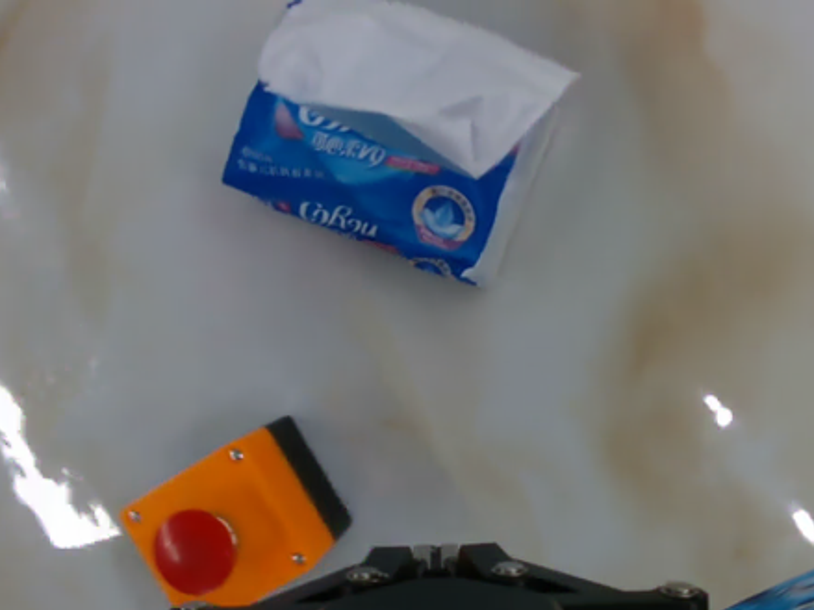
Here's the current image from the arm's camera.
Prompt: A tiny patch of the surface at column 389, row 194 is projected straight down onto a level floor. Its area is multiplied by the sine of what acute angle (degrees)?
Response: 61

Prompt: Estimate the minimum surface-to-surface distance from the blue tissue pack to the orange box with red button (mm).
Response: 101

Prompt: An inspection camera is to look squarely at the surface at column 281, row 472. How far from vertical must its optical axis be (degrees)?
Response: 89

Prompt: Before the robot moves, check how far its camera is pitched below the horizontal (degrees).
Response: 75

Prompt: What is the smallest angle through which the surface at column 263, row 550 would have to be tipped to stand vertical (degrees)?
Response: 86

